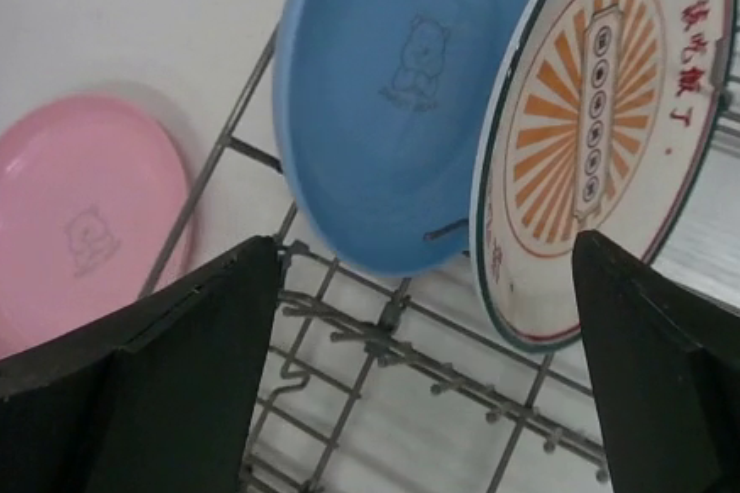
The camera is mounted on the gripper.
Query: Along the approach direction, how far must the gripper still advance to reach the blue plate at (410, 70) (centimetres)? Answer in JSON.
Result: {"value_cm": 12.3}
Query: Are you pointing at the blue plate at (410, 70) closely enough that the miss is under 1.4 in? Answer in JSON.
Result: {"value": false}
